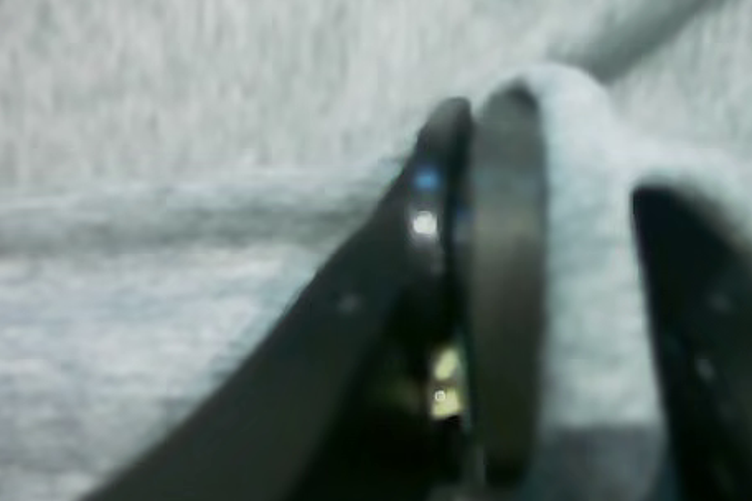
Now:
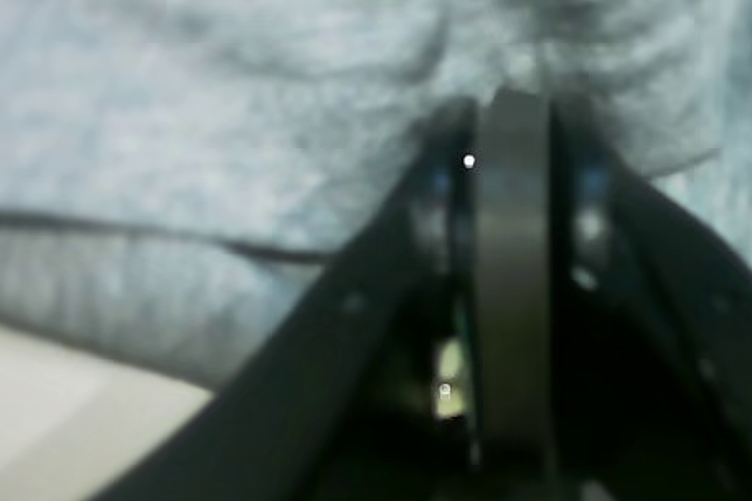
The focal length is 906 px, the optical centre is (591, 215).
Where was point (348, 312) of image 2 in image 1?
on the gripper
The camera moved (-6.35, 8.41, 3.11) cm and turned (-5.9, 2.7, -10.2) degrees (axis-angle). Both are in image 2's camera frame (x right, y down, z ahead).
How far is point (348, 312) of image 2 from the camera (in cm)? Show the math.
Match in image 1: it moves with the camera, so can't triangulate
Depth ≈ 8.3 cm
